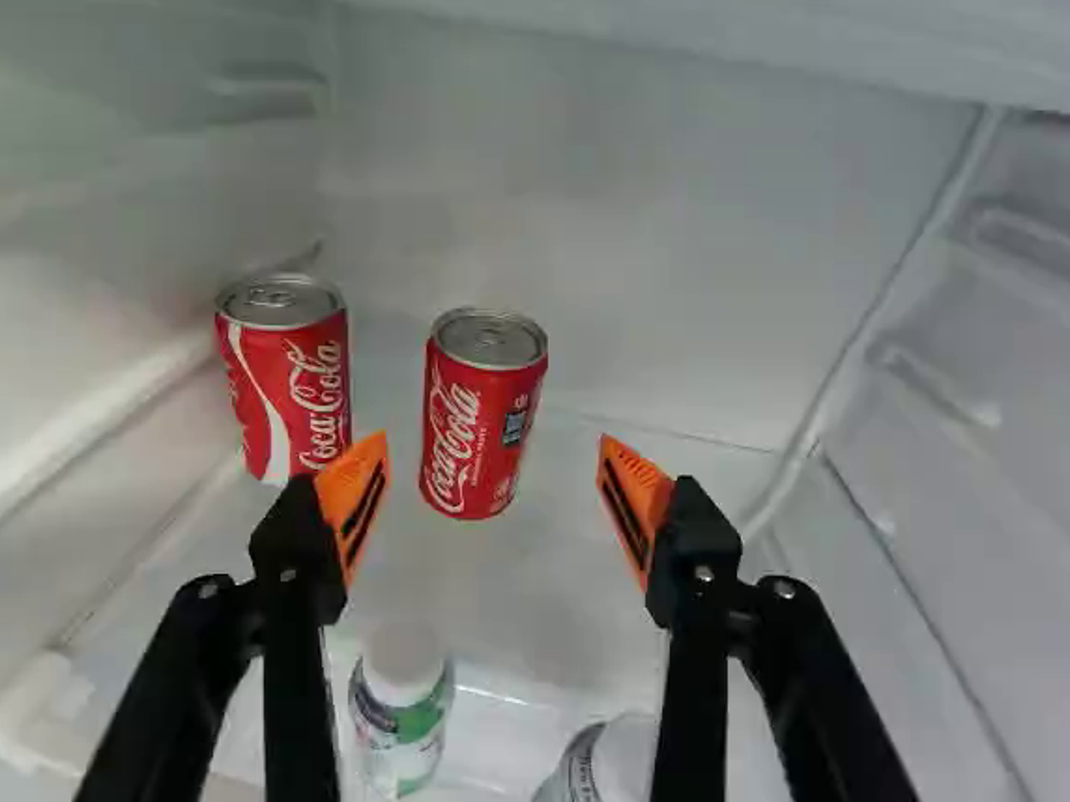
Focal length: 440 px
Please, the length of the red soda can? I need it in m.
0.114 m
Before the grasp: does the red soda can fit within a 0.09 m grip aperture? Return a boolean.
True
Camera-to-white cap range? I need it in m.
0.216 m
